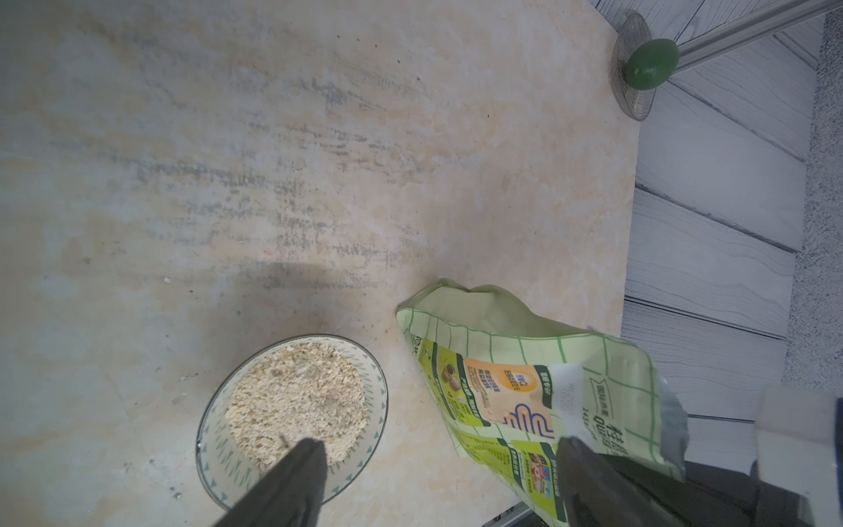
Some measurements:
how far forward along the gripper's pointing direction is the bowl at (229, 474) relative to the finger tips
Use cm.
5.0
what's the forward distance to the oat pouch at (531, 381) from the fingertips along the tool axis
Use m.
0.067
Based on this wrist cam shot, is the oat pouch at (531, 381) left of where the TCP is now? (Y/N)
N
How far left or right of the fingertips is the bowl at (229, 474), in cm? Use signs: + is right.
-12.5
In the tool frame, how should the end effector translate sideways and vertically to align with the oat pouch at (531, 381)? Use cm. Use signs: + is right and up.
5.9, -4.0
